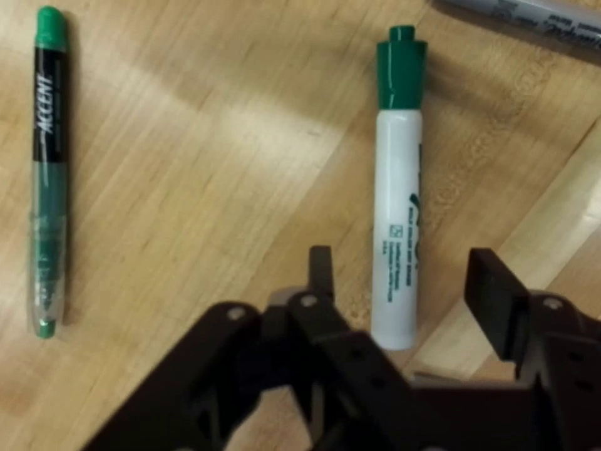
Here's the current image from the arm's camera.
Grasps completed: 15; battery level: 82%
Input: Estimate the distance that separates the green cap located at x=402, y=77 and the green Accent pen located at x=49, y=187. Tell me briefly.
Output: Straight line: 14.5 cm.
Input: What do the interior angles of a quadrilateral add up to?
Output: 360 degrees
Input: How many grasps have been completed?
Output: 15 grasps have been completed.
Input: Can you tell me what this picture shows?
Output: A black gripper is held over a wooden surface with a green Accent pen, a white marker with a green cap, and part of a grey marker on it.
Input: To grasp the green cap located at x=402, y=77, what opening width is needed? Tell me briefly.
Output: Somewhere near 1.7 cm.
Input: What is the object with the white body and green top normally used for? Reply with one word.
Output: Writing
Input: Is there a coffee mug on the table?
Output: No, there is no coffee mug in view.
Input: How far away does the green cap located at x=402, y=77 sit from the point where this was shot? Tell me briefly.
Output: It's roughly 16.4 cm from the lens.
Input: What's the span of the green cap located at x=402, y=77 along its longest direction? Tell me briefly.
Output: Somewhere around 2.8 cm.
